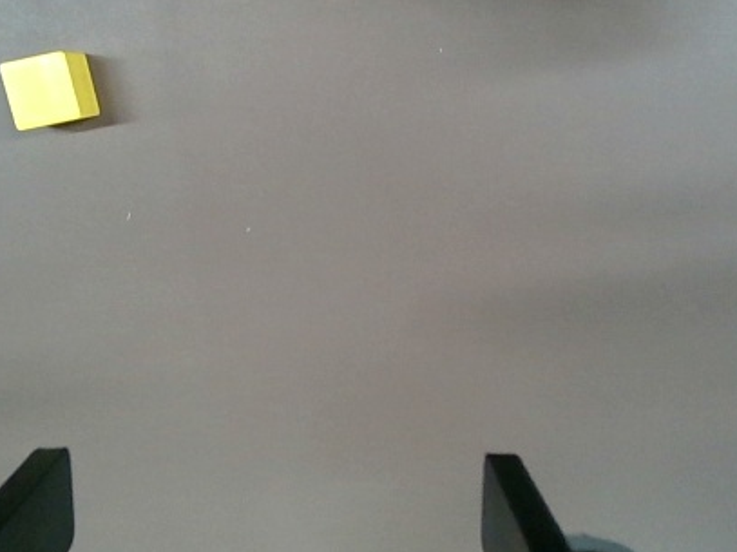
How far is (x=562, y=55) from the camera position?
0.539 m

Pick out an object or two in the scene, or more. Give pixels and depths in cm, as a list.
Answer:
- small yellow cube [49, 87]: 48.4 cm

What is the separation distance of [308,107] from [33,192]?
235 mm

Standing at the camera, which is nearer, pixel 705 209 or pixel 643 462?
pixel 705 209

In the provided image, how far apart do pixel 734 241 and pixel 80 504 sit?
23.83 inches

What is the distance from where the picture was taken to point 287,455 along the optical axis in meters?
0.624

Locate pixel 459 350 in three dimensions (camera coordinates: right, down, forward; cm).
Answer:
(7.5, 6.1, 60.3)

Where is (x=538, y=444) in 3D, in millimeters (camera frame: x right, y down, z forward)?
(147, 145, 630)

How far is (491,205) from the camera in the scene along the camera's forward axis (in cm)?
57.0

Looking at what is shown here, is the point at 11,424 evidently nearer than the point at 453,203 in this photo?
No

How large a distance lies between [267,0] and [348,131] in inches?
4.65

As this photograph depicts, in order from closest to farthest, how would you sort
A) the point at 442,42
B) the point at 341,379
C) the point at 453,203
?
1. the point at 442,42
2. the point at 453,203
3. the point at 341,379

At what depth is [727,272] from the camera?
593mm

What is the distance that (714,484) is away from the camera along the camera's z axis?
0.647 m

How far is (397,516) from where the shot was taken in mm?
645

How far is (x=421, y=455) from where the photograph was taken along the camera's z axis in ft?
2.062

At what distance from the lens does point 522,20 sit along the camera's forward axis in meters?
0.531

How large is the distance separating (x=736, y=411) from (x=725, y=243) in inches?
5.95
